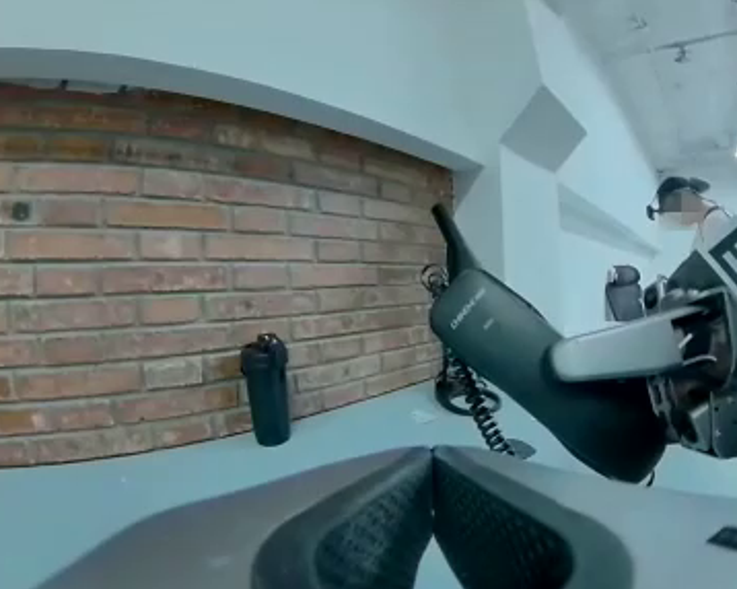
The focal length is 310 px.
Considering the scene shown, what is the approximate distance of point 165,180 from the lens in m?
0.545

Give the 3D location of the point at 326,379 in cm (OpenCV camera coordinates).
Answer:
(-10.4, 20.3, 74.0)

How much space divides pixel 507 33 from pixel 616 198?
5.610ft

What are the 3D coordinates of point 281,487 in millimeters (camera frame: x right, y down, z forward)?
(-27, 56, 84)

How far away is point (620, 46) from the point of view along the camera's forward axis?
168.4 cm

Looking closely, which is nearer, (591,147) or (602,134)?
(591,147)

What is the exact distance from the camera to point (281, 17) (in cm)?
50.5

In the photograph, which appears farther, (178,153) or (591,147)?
(591,147)

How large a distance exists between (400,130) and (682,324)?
0.705 metres

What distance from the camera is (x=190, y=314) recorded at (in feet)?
1.901

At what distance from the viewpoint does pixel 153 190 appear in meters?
0.534

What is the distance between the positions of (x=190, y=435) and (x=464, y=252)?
721 millimetres

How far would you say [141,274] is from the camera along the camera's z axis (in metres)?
0.530

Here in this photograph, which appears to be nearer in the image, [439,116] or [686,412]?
[686,412]

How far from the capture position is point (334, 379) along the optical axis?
2.467 ft

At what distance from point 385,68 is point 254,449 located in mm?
876

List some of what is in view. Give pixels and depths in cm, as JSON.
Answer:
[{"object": "telephone", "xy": [513, 351], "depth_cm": 16.8}]

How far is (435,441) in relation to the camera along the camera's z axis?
22.03 inches
